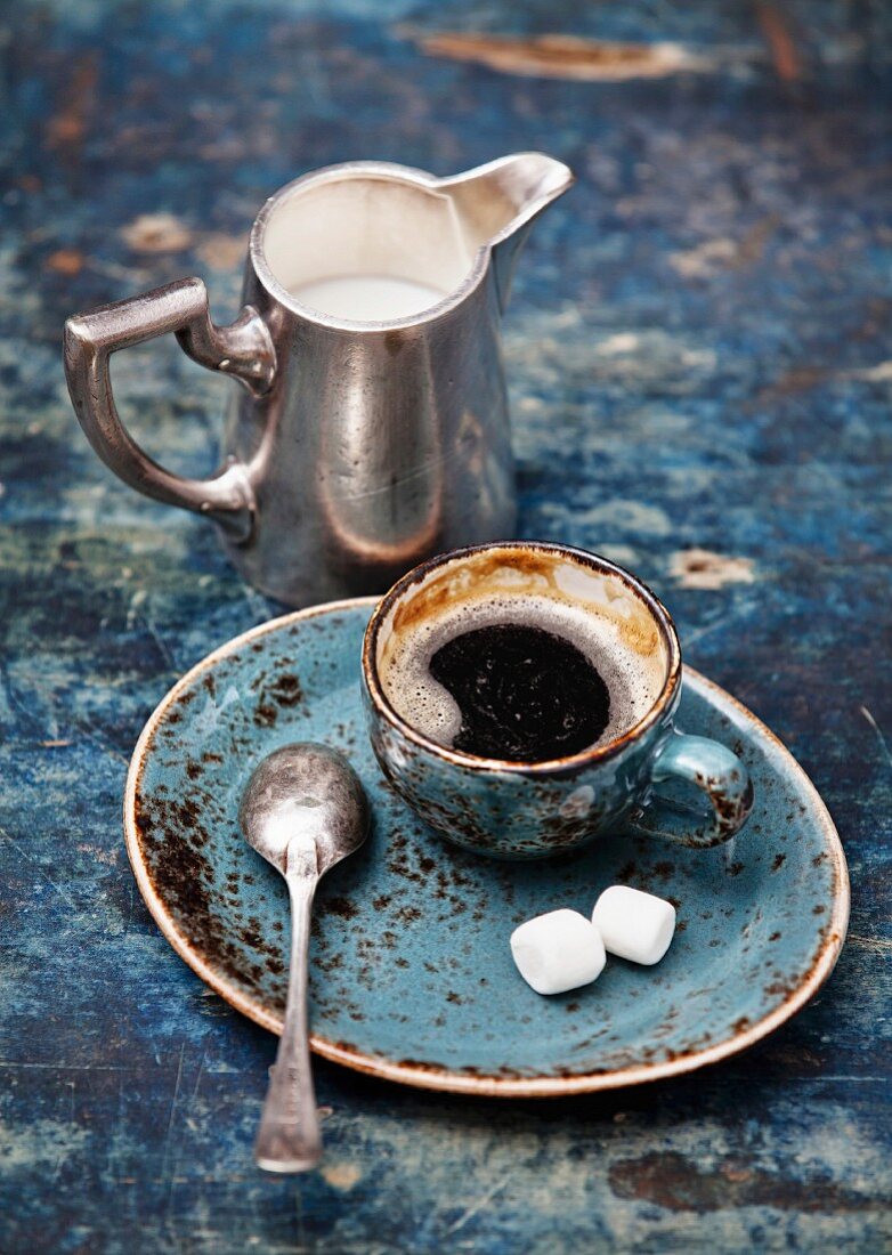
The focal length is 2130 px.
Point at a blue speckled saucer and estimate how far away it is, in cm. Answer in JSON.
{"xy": [465, 905], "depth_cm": 44.7}
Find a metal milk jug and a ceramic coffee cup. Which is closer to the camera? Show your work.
Metal milk jug: pixel (343, 375), depth: about 47.2 cm
Ceramic coffee cup: pixel (569, 782), depth: about 41.9 cm
Comparison: 41.9 < 47.2
Closer: ceramic coffee cup
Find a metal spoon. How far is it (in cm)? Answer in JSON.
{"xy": [302, 851], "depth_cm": 44.3}
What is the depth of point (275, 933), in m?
0.438
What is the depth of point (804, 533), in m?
0.548
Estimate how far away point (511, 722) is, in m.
0.448
